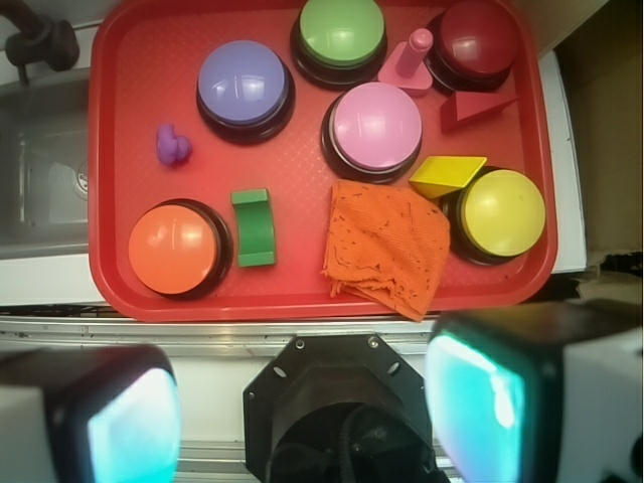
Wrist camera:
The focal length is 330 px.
### Say the depth of the point at (x=309, y=87).
About 30.5 centimeters.

### What's the distance to the point at (x=226, y=71) from the camera position?
About 26.1 centimeters.

### Check if the point at (x=17, y=291) is closer to camera than the point at (x=214, y=113). Reply YES or NO.
NO.

### Any idea how far the point at (x=17, y=291) is from the point at (x=276, y=383)?
About 28.0 centimeters.

### which of the point at (x=276, y=383) and the point at (x=29, y=118) does the camera see from farther away
The point at (x=29, y=118).

### So how far away from us is the point at (x=553, y=32) in this picture?
About 29.9 centimeters.

### The point at (x=29, y=118) and the point at (x=309, y=87): distance?
About 30.3 centimeters.

